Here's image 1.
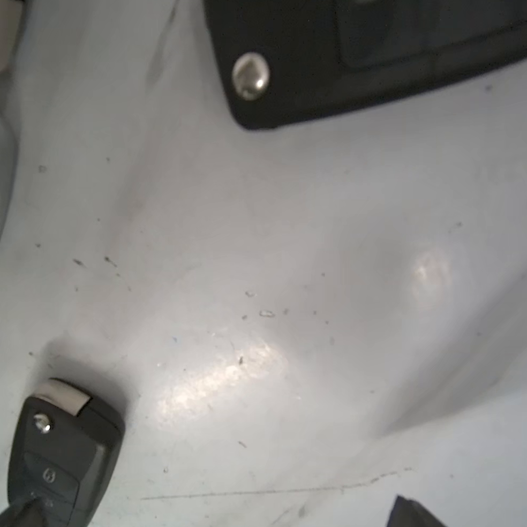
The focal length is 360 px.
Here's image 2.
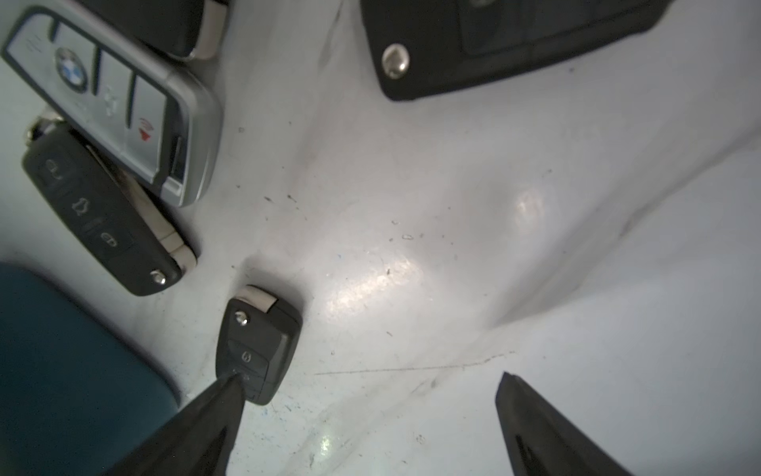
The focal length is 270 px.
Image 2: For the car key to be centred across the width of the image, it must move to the right.
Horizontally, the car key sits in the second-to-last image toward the left.
